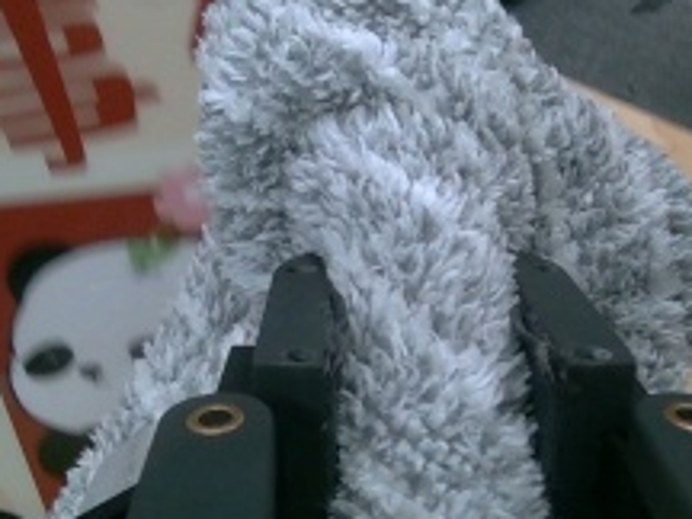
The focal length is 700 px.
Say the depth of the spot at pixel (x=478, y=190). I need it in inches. That's 3.7 inches.
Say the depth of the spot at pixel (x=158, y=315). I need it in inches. That's 8.0 inches.
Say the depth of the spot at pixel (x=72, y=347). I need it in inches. That's 8.3 inches.
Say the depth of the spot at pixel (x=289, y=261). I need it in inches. That's 3.9 inches.
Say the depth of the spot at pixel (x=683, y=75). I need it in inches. That's 54.2 inches.
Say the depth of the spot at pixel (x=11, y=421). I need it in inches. That's 9.0 inches.
